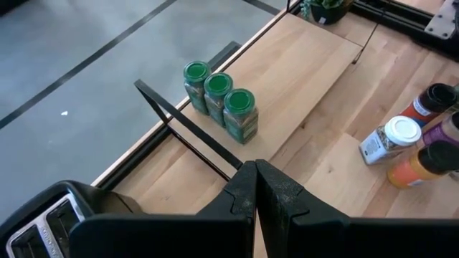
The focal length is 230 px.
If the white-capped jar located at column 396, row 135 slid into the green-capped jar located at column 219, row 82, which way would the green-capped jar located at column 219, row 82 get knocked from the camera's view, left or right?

Left.

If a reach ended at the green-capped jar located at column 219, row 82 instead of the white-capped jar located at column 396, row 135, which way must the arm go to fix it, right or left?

Right.

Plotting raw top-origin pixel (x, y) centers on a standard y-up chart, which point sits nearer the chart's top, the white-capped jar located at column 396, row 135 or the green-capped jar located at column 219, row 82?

The white-capped jar.

